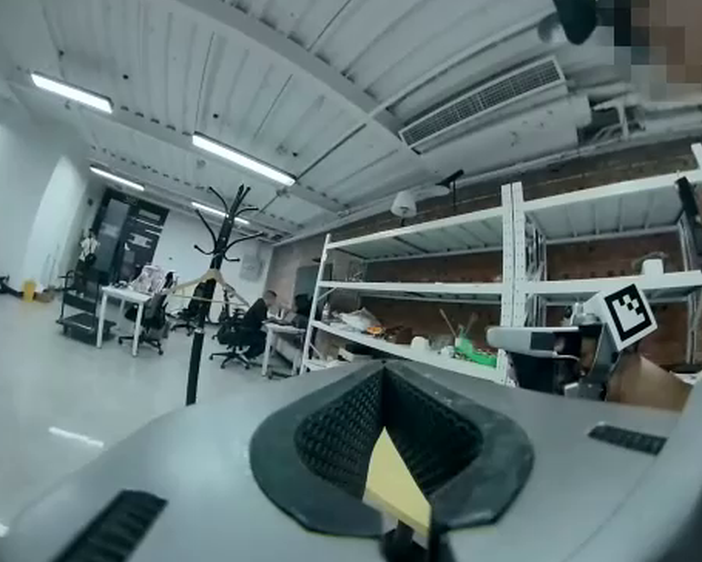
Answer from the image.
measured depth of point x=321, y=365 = 2390 millimeters
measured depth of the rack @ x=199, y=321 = 1057 millimeters
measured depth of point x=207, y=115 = 2033 millimeters
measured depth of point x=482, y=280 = 1735 millimeters
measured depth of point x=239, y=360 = 3704 millimeters
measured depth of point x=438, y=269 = 2102 millimeters
